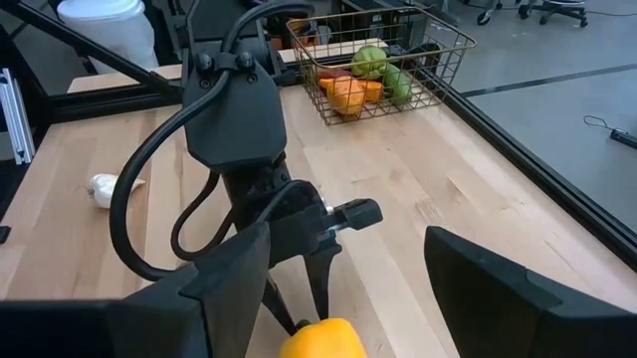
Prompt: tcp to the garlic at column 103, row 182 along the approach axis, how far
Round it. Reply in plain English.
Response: The remaining forward travel before the fingers are even with the garlic at column 103, row 182 is 29 cm.

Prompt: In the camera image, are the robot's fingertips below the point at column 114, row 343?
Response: No.

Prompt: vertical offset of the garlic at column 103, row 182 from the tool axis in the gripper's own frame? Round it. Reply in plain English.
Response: The up/down offset of the garlic at column 103, row 182 from the tool axis, in the gripper's own frame, is 9 cm down.

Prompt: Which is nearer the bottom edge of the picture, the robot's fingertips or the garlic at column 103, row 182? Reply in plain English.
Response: The robot's fingertips are nearer the bottom of the picture than the garlic at column 103, row 182.

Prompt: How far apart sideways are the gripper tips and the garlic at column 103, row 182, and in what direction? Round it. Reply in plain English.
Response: The lateral shift required before the jaws line up with the garlic at column 103, row 182 is 29 cm left.

